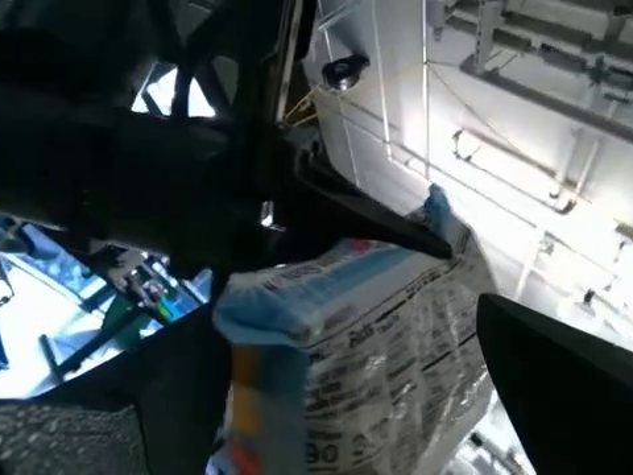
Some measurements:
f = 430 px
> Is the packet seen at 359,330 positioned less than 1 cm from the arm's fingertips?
no
